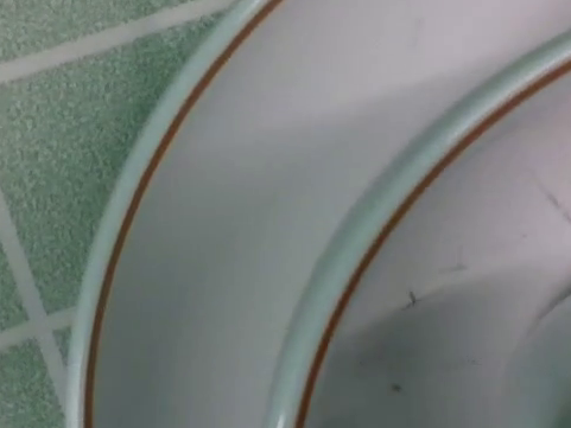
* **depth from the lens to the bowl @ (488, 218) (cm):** 17.9
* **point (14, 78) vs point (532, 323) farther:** point (532, 323)
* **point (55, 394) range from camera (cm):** 16.6
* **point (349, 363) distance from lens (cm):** 17.7
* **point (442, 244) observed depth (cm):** 17.8
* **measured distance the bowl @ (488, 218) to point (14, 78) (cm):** 7.9
